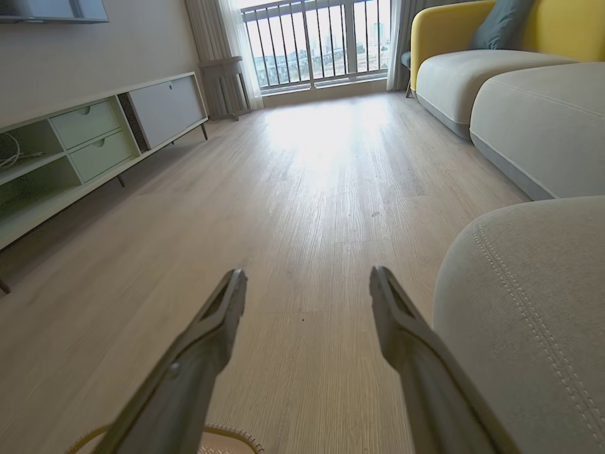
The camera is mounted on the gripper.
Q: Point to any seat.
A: 564,303
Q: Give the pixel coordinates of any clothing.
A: Not in view
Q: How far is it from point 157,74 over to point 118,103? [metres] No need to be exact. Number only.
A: 1.0
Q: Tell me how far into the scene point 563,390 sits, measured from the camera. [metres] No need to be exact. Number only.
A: 0.2
